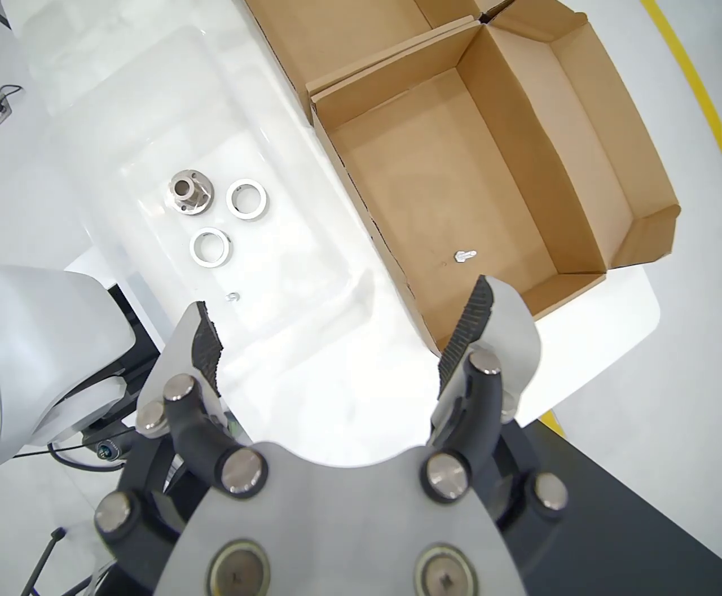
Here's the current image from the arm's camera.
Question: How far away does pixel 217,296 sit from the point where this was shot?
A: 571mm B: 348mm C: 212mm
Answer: B

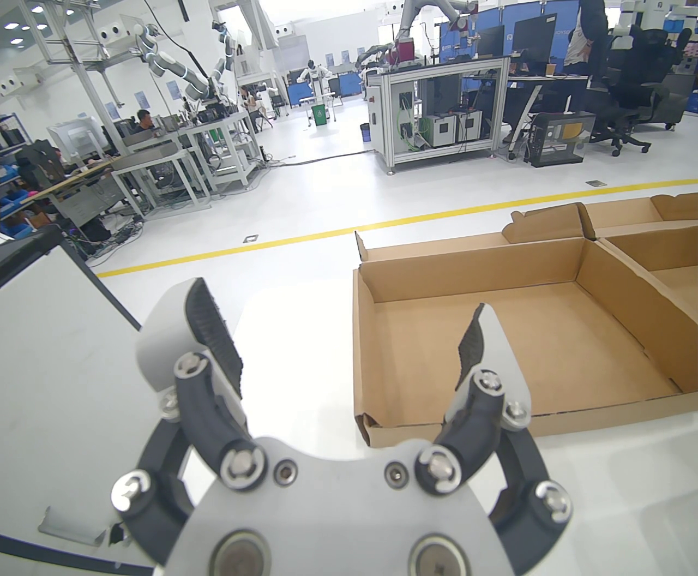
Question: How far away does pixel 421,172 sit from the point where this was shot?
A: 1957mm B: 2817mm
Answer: B

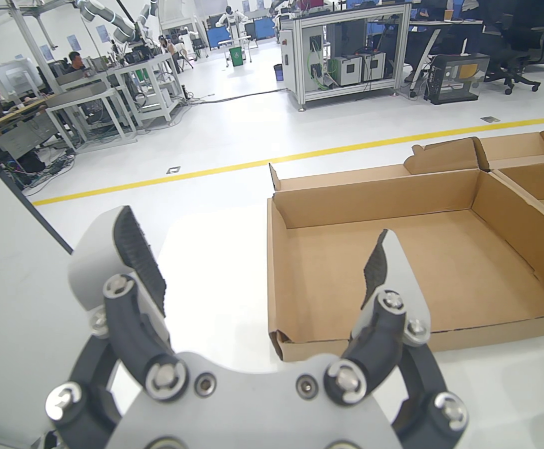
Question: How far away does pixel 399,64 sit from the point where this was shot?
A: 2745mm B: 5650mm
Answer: A

